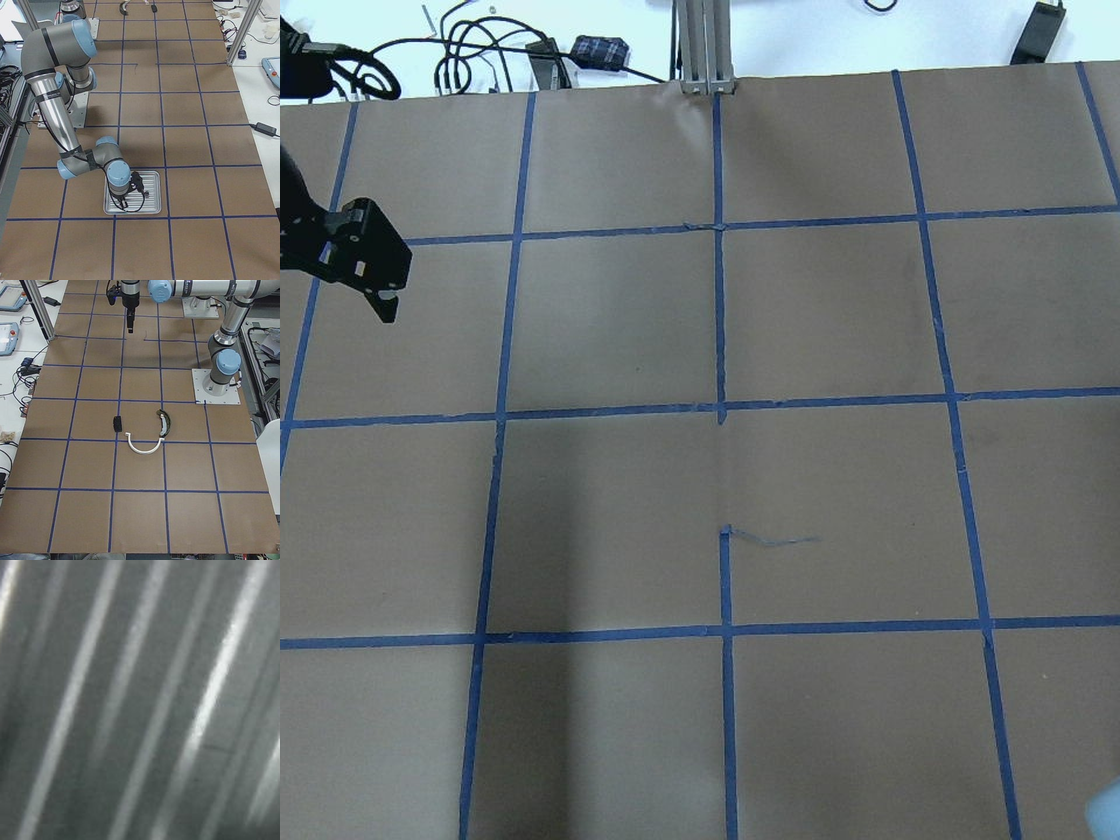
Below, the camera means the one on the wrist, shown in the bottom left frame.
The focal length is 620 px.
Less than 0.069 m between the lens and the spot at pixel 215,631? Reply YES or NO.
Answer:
NO
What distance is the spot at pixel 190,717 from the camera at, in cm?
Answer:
About 14.0 cm.
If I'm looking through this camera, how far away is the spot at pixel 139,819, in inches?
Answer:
Depth: 5.7 in.
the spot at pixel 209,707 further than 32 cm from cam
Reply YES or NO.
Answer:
NO
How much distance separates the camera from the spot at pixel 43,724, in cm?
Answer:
14.4 cm, roughly.
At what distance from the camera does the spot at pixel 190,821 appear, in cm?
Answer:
That's 14.3 cm.
